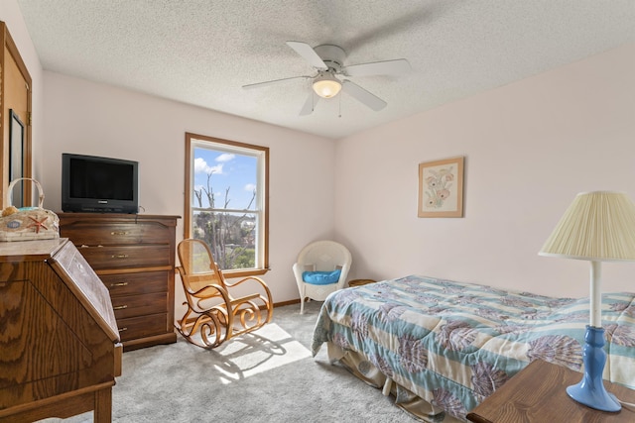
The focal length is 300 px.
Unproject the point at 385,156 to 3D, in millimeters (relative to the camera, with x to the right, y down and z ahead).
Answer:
(934, -764, 4168)

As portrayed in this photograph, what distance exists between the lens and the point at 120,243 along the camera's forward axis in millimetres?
2734

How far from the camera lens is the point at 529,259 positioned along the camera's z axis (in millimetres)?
2807

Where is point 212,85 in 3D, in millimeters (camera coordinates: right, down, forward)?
(-1047, -1260, 3033)

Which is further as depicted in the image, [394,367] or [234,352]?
[234,352]

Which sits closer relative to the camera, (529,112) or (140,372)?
(140,372)

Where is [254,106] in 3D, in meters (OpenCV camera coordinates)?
(-0.74, -1.24, 3.57)

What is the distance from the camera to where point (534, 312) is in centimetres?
212

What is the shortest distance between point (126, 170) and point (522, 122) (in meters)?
3.82

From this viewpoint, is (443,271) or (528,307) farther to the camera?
(443,271)

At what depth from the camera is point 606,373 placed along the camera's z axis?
129 centimetres

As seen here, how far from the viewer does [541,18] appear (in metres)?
1.98

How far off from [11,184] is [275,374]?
2.06 m

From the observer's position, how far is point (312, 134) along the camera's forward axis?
4.66 metres

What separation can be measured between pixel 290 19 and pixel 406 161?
2.38 metres

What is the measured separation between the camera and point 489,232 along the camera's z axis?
3094mm

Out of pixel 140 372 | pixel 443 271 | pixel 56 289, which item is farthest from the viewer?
pixel 443 271

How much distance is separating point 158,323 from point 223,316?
63cm

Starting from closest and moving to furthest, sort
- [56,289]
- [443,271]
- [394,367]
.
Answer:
[56,289] → [394,367] → [443,271]

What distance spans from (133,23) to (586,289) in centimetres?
397

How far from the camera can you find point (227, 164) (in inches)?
157

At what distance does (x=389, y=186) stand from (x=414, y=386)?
8.76 ft

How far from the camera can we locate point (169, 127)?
3.47 meters
